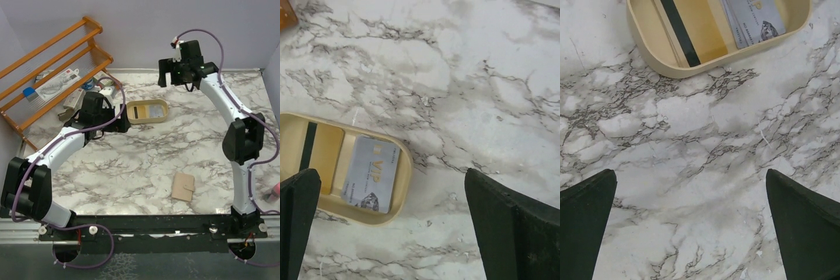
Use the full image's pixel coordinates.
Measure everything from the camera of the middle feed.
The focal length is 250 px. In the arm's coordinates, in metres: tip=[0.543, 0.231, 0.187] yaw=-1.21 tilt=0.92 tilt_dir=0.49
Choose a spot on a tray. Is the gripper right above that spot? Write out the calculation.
Tray: pixel (406, 175)
Going straight down, the gripper lands at: (418, 161)
Offset right in the image ≈ -0.014 m
Offset up in the image ≈ -0.016 m
Image right, in the arm's axes = (cos(yaw), sin(yaw)) = (cos(-1.21), sin(-1.21)) = (0.353, -0.936)
Image up, in the arm's axes = (-sin(yaw), cos(yaw)) = (0.936, 0.353)
Move = offset right × image right + offset up × image up = -0.014 × (0.353, -0.936) + (-0.016) × (0.936, 0.353) = (-0.020, 0.007) m
Goal = tip + move = (0.543, 0.231) + (-0.020, 0.007) = (0.523, 0.238) m
Distance to move = √((-0.020)² + 0.007²) = 0.021 m
Lined up (within 0.02 m)? 0.021 ≥ 0.02, so no
